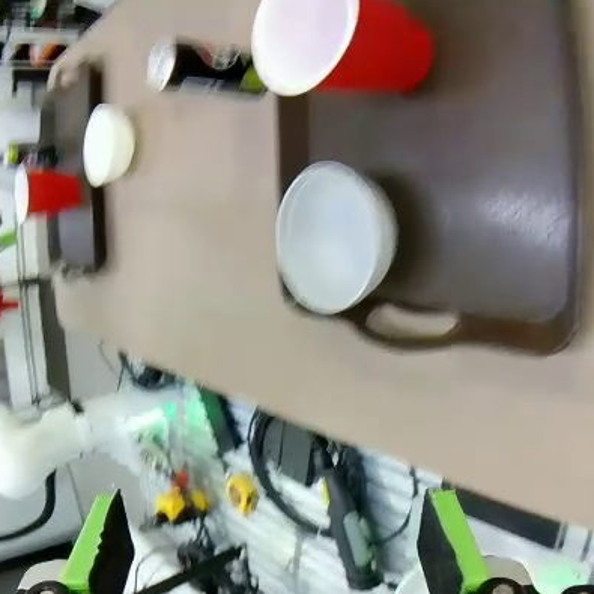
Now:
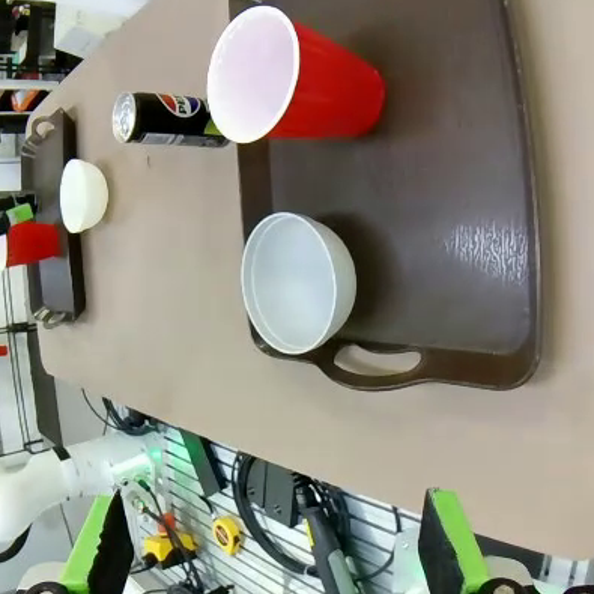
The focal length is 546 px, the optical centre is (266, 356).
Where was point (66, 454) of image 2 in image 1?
[79, 410]
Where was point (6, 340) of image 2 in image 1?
[18, 294]
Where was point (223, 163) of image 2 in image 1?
[259, 115]
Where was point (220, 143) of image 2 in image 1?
[257, 95]
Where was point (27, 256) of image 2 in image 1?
[46, 208]
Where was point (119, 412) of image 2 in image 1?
[134, 367]
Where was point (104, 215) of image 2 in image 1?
[130, 166]
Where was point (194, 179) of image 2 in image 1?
[226, 133]
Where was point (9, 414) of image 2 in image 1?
[19, 368]
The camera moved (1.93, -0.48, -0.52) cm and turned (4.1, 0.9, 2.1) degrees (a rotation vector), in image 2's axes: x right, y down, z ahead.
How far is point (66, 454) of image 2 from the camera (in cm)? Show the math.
Same point in image 1: (79, 410)
Lens distortion: too large to triangulate
Depth by eye: about 102.8 cm
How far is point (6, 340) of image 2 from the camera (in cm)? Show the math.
Same point in image 1: (18, 294)
Lens distortion: too large to triangulate
Depth by eye: about 416.9 cm
